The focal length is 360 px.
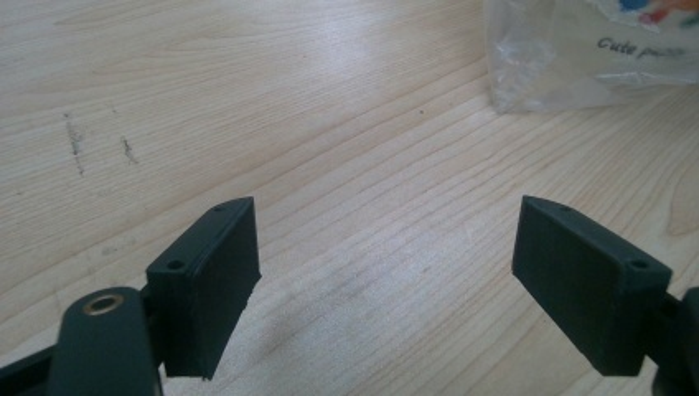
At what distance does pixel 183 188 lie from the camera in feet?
0.522

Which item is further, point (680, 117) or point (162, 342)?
point (680, 117)

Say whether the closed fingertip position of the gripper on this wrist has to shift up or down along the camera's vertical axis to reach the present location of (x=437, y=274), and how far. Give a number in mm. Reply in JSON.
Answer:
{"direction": "down", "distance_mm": 24}

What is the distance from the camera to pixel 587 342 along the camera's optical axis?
0.246ft

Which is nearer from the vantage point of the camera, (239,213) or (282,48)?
(239,213)

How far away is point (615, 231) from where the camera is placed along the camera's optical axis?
0.527 feet

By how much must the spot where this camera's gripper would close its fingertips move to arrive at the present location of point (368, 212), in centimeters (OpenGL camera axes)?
(-0.1, 0.1, -4.5)

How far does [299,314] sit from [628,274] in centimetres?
10.3

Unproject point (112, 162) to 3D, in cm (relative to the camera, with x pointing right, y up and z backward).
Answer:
(-11.0, 1.7, -16.5)

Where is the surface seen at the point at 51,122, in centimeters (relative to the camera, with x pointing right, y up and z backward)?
(-14.7, 3.7, -17.5)

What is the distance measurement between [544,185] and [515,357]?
8.3 centimetres

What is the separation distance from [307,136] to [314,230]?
0.170 ft

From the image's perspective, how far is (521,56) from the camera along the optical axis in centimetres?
19.4

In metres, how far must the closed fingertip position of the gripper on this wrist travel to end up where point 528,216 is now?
0.042

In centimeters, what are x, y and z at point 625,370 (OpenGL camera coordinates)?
(5.5, -3.4, -7.1)

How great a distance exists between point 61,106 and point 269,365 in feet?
0.552

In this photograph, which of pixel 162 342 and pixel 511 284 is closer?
pixel 162 342

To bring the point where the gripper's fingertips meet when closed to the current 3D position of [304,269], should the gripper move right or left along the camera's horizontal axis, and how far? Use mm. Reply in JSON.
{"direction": "left", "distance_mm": 28}

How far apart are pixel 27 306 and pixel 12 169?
69 millimetres

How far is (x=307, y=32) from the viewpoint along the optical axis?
8.72 inches

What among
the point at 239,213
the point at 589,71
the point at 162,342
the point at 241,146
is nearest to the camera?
the point at 162,342

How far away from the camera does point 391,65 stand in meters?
0.209

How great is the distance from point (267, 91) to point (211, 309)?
0.146 meters

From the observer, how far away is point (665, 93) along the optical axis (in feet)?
0.688

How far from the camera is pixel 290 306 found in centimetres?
13.6

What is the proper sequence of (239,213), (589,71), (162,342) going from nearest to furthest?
(162,342) < (239,213) < (589,71)

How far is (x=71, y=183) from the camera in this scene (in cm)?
15.8
